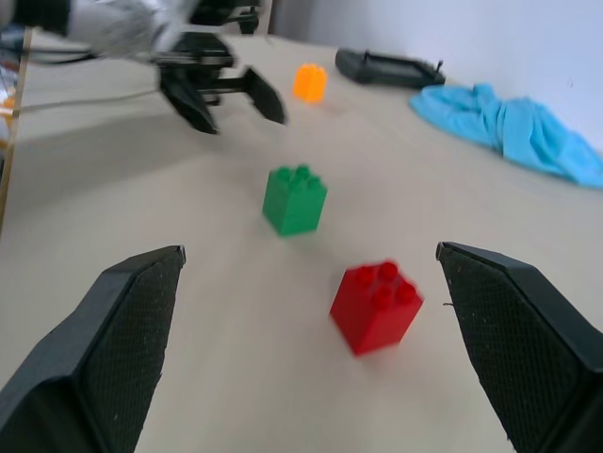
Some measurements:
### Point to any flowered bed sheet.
I can't spot any flowered bed sheet.

